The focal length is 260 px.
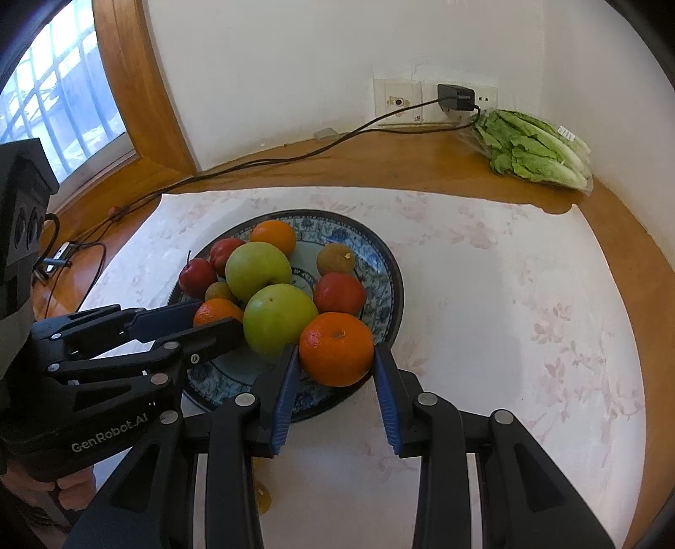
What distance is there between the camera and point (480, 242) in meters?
0.201

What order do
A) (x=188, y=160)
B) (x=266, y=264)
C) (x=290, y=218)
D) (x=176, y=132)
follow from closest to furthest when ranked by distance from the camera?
(x=266, y=264), (x=290, y=218), (x=176, y=132), (x=188, y=160)

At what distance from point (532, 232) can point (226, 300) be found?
271 millimetres

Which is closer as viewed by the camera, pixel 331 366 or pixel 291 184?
pixel 331 366

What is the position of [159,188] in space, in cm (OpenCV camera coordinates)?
(-33.2, -17.6, 37.6)

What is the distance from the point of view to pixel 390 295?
16.3 cm

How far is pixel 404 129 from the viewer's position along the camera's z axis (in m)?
0.392

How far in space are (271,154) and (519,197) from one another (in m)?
0.374

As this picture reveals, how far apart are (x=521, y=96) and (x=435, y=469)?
0.657 m

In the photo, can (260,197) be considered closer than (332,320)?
No

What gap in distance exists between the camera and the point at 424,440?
0.064m

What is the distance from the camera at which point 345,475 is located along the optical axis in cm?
11.2

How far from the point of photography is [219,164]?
0.400 meters

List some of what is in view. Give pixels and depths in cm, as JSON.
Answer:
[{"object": "green apple", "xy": [279, 318], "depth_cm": 12.7}]

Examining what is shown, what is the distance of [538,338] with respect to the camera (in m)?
0.138

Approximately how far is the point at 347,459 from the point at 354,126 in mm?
468

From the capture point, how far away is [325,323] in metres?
0.115

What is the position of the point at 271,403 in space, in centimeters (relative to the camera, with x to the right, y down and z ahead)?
(-2.2, 3.9, 7.6)
